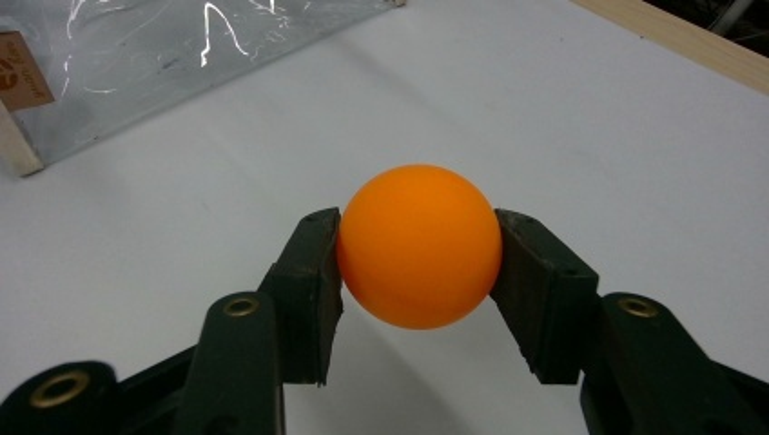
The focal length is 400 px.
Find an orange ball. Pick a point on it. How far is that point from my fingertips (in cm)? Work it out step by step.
Where the fingertips would meet: at (415, 239), depth ≈ 11.2 cm
Orange ball: at (419, 236), depth ≈ 7.6 cm
Forward = object depth - fingertip depth = 7.6 - 11.2 = -3.6 cm
Right of the fingertips ≈ -0.2 cm
Down from the fingertips ≈ -0.3 cm
Total distance = √(forward² + right² + down²) = √((-3.6)² + (-0.2)² + (-0.3)²) = 3.6 cm
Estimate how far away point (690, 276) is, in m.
0.172
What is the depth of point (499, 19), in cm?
27.8
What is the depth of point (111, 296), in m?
0.153
